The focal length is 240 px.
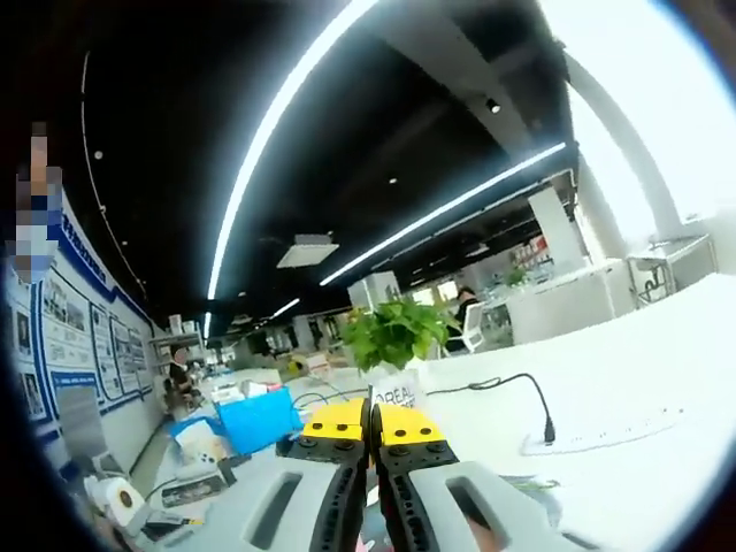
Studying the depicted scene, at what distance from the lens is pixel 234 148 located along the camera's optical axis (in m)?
1.69

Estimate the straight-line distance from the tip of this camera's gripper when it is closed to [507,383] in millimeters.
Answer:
545

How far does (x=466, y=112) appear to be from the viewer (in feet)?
6.66

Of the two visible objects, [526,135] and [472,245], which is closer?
[526,135]

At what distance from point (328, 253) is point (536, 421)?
435.4cm

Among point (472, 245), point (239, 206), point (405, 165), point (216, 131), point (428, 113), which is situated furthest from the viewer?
point (472, 245)

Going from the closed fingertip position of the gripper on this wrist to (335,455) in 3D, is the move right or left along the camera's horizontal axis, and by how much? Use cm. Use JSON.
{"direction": "left", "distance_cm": 2.6}

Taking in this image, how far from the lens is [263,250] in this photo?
12.310 ft

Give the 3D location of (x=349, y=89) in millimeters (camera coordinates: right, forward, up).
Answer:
(-286, 1547, 1626)

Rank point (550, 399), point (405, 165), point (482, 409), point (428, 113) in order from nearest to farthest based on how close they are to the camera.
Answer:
point (550, 399) → point (482, 409) → point (428, 113) → point (405, 165)

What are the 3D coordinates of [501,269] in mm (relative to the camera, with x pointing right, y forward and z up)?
(2708, 5112, 315)

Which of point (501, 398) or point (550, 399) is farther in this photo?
point (501, 398)

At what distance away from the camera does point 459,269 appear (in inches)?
218.99

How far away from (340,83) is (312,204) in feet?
5.86

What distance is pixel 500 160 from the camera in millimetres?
2964

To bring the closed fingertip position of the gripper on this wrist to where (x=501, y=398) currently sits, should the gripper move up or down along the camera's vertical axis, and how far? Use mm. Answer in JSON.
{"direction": "down", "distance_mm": 206}

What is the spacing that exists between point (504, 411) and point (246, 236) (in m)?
3.77

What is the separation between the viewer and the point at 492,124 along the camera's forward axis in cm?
224.1

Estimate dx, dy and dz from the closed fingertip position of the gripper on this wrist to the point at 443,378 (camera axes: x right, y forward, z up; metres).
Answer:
(0.192, 0.638, -0.268)

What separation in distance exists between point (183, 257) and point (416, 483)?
14.168ft

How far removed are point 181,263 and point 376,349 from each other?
13.554 ft

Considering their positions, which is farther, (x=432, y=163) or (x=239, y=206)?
(x=432, y=163)

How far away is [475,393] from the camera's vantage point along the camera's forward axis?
54.8 cm

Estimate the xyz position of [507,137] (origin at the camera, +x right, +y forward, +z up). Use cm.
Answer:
(163.8, 248.5, 192.4)

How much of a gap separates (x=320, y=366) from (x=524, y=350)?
1.01 meters

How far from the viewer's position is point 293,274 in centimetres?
499.8

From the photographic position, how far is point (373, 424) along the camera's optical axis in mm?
89
